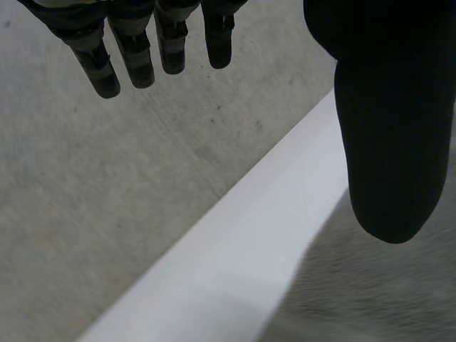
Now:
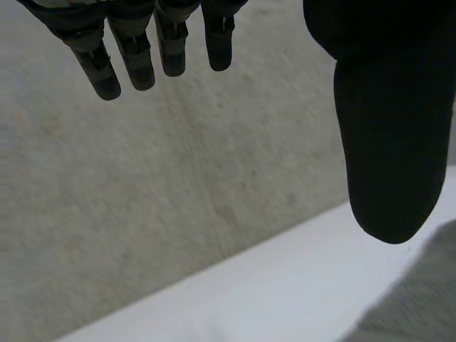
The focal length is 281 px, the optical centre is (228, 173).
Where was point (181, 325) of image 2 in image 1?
[223, 251]
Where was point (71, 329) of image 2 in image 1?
[88, 324]
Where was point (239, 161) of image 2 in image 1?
[201, 98]
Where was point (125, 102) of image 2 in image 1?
[56, 55]
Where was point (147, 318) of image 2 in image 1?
[176, 270]
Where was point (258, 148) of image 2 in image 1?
[215, 82]
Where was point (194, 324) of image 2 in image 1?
[237, 243]
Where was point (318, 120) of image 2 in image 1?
[258, 46]
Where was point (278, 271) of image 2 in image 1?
[287, 175]
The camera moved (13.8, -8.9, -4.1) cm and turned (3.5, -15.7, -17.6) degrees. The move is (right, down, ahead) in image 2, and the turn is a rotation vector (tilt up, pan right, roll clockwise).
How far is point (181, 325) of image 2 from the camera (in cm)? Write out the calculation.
In image 1: (223, 251)
Lens distortion: small
With the camera's turn undone = (223, 251) rotated by (-3.5, 15.7, 17.6) degrees = (273, 278)
Parallax in x = 273 − 181 = 92 px
Pixels from centre = 273 − 228 = 45 px
Depth = (focal length × move right − pixels from centre × move ahead) / parallax = (281 × 13.8 − 45 × (-4.1)) / 92 = (3877.8 − (-184.5)) / 92 = 4062.3 / 92 = 44.2 cm
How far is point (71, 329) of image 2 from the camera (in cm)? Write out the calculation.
In image 1: (88, 324)
Lens distortion: small
With the camera's turn undone = (88, 324) rotated by (-3.5, 15.7, 17.6) degrees = (134, 294)
Parallax in x = 134 − 71 = 63 px
Pixels from centre = 134 − 228 = -94 px
Depth = (focal length × move right − pixels from centre × move ahead) / parallax = (281 × 13.8 − (-94) × (-4.1)) / 63 = (3877.8 − 385.4) / 63 = 3492.4 / 63 = 55.4 cm
